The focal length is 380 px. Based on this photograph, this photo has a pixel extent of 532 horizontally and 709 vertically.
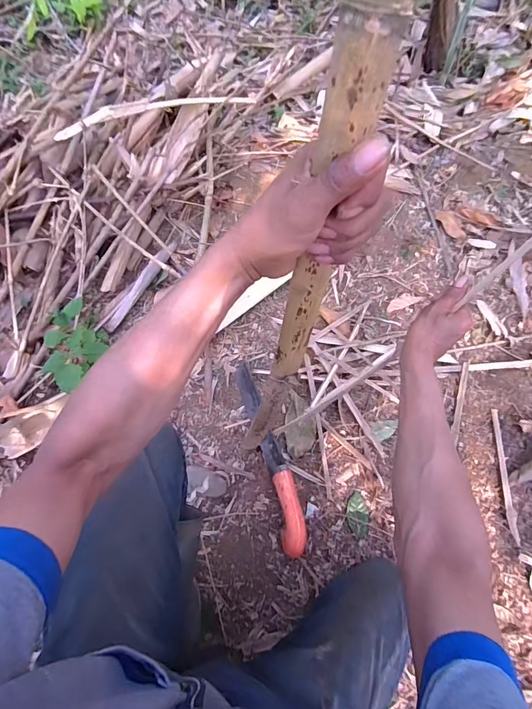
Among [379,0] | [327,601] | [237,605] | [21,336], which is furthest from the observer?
[21,336]

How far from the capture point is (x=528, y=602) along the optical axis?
2.204ft

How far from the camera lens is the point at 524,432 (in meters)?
0.768

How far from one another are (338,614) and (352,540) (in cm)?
17.0

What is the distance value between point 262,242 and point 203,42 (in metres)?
1.497

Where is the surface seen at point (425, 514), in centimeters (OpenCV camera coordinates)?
(15.3, 15.3, 36.1)

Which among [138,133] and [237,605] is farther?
[138,133]

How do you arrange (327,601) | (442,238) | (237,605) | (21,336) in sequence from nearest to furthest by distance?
(327,601) → (237,605) → (21,336) → (442,238)

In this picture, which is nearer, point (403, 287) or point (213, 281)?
point (213, 281)

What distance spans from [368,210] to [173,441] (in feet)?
1.301

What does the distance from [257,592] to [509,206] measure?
1116 mm

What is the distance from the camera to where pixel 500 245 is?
0.970 meters

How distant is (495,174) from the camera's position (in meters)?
1.044

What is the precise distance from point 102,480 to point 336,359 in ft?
1.959

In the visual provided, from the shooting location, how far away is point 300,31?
4.308ft

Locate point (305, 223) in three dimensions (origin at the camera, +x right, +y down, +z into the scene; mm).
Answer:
(23, -76, 218)

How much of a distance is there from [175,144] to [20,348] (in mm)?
621

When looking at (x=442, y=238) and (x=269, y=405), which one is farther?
(x=442, y=238)

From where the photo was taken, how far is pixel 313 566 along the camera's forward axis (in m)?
0.708

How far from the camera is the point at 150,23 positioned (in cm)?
135.9

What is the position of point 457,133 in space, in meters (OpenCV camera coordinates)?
(0.555, -0.640, 1.095)

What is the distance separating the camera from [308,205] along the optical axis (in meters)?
0.210

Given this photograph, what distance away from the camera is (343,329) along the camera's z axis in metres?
0.872
